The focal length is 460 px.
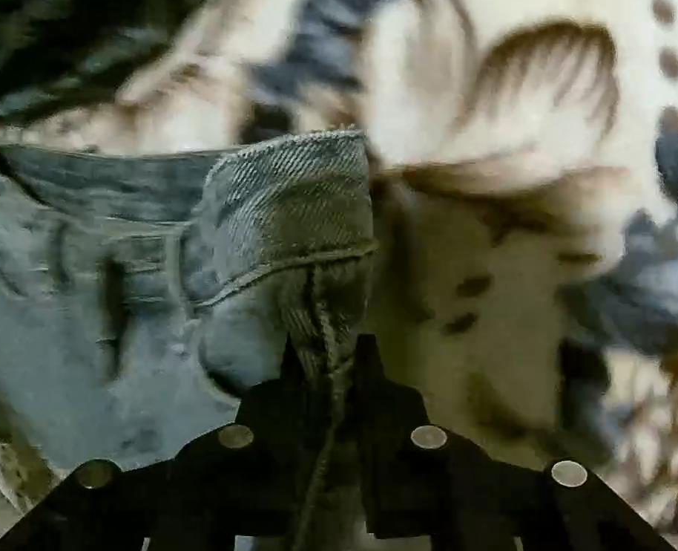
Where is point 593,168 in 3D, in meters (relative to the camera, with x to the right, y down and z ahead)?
(0.072, -0.028, 0.111)

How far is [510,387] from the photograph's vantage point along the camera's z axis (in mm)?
131

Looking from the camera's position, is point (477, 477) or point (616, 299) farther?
point (616, 299)

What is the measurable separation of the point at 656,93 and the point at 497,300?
0.079 m

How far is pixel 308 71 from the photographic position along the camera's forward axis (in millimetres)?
148

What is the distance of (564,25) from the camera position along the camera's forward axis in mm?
109

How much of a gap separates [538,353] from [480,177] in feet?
0.181

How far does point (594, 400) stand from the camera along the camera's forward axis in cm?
11.7

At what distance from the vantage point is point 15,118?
25.1cm

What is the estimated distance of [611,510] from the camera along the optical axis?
59 mm

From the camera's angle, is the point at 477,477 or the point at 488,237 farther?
the point at 488,237

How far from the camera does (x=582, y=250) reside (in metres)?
0.116

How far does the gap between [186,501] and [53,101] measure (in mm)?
257

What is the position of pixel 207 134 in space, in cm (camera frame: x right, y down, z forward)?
(-5.3, -5.6, 17.2)

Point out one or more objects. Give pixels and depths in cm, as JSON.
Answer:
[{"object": "pants", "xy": [289, 209], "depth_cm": 12.4}]

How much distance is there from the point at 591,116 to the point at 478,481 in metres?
0.101

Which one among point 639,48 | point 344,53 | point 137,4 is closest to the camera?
point 639,48

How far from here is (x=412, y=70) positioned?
0.132m
